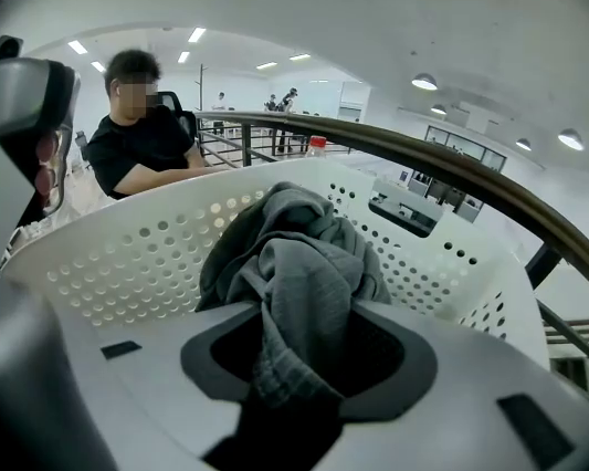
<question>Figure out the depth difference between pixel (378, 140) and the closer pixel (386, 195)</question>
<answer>~196 mm</answer>
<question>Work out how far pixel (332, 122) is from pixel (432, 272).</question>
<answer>~509 mm</answer>
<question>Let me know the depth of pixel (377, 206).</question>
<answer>~187 mm</answer>
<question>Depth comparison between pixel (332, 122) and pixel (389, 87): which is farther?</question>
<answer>pixel (389, 87)</answer>
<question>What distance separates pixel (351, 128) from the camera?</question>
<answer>~412 mm</answer>
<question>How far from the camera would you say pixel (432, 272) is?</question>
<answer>~159 mm</answer>
